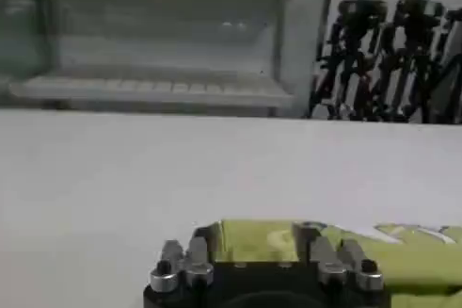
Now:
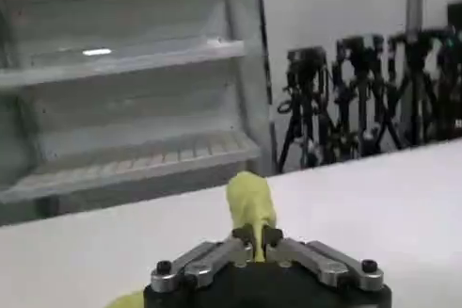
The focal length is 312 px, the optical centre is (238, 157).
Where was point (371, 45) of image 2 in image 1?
[431, 14]
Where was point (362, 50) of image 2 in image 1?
[422, 16]
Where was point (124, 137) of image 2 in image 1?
[147, 58]
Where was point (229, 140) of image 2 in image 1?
[257, 84]
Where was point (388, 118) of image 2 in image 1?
[424, 98]
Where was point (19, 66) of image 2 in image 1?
out of view
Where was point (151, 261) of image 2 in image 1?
[196, 174]
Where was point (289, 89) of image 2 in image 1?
[332, 43]
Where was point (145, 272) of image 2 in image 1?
[190, 183]
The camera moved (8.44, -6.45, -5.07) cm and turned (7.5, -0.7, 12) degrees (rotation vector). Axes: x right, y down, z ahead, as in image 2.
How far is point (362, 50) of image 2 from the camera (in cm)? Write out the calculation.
In image 1: (422, 16)
Lens distortion: small
Corrected for the turn = (422, 16) rotated by (-7.5, 0.7, -12) degrees = (389, 29)
Parallax in x = 389 - 362 = 27 px
Pixels from centre = 389 - 238 = 151 px
Depth = (focal length × move right - pixels from centre × move ahead) / parallax = (312 × 8.44 - 151 × (-5.07)) / 27 = (2633.28 - (-765.57)) / 27 = 3398.85 / 27 = 125.9 cm
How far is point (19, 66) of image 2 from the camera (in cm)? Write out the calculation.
In image 1: out of view, so can't triangulate
Depth by eye ≈ 124.5 cm
